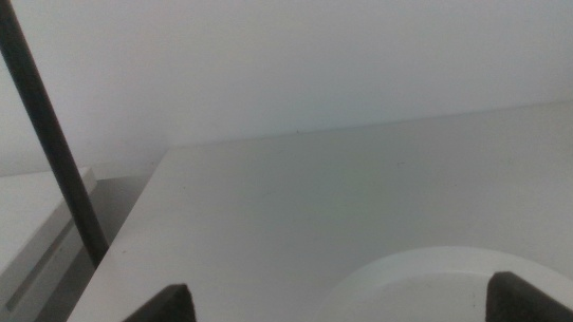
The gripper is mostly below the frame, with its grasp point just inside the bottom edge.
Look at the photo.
In the end effector frame, the vertical misalignment between the approach axis and the dark pole is 1.8 inches up.
For the fingers to line up with the dark pole, the hand should shift 9.5 inches to the left.
